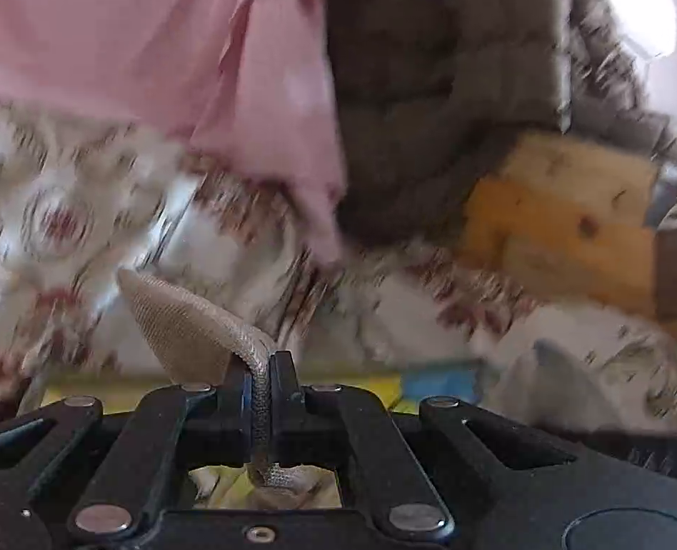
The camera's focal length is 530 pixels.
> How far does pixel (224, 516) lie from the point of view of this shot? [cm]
Approximately 6.3 centimetres.
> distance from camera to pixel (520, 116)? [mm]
I'd estimate 528 millimetres.
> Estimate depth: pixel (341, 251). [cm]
It's roughly 64.0 centimetres from the lens.
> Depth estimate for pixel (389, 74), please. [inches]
Looks like 25.8 inches.
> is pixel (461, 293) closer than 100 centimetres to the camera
yep
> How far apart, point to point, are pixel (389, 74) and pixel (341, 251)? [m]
Estimated: 0.238 metres.
